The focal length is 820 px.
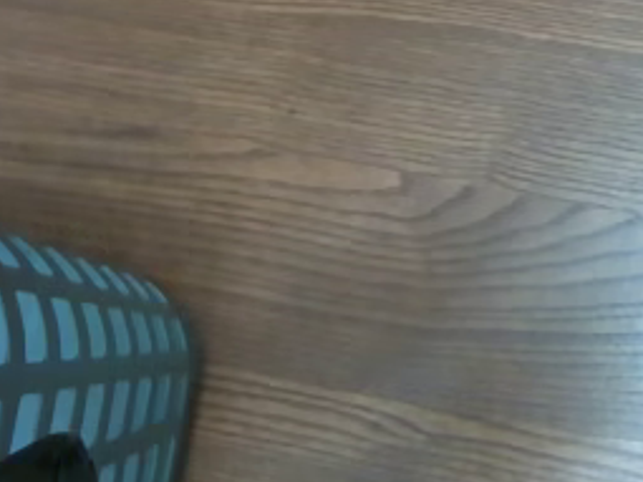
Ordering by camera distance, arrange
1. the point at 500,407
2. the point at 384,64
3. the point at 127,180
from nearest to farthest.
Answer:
the point at 500,407, the point at 384,64, the point at 127,180

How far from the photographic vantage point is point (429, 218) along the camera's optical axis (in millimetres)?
455

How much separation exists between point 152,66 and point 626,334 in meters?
0.313

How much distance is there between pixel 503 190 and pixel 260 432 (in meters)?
0.186

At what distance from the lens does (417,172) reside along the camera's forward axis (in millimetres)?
459

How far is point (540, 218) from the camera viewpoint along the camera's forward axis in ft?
1.434

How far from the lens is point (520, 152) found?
0.444m

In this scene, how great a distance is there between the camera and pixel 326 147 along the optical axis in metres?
0.475

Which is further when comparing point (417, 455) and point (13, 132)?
point (13, 132)

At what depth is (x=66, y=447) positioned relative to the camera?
3.97 inches

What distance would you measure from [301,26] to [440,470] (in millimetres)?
262

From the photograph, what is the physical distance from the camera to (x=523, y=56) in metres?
0.449

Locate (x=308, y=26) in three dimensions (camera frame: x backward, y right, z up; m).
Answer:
(-0.486, -0.006, 0.125)

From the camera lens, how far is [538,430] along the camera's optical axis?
1.401 feet

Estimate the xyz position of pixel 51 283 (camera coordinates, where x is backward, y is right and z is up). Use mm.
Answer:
(-322, -92, -14)

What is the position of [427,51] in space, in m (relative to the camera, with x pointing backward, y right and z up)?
(-0.465, 0.061, 0.108)

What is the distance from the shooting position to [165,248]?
0.495 m

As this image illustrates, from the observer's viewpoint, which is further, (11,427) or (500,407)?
(500,407)

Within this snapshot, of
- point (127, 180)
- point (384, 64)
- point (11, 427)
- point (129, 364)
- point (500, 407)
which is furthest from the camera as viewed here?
point (127, 180)

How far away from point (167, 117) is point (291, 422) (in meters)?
0.188

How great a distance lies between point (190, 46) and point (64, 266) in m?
0.202

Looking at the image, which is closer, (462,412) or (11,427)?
(11,427)

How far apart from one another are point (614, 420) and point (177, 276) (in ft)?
0.832
